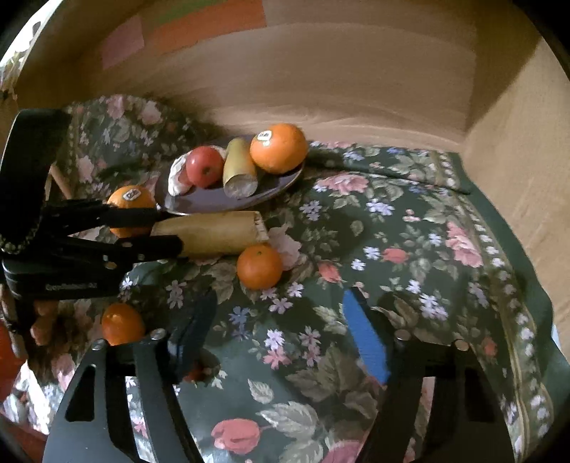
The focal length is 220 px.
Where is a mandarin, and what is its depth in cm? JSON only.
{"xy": [259, 266], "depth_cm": 14.9}
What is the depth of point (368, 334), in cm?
7.9
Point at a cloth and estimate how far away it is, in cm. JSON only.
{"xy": [409, 232], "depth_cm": 18.7}
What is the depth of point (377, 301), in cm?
14.3
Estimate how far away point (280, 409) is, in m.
0.10
